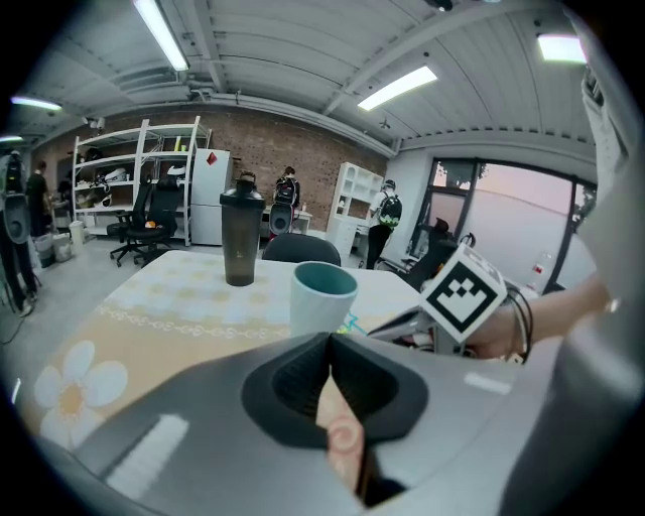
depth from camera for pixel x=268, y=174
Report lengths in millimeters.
About 2551 millimeters from the camera.
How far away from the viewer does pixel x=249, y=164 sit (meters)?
Maybe 2.350 meters.
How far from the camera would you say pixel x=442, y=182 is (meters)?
Somewhere near 2.409 meters.
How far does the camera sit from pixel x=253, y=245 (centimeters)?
Roughly 29.1 centimeters from the viewpoint.
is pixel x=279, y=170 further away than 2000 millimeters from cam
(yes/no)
yes
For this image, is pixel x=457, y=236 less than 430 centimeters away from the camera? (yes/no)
yes
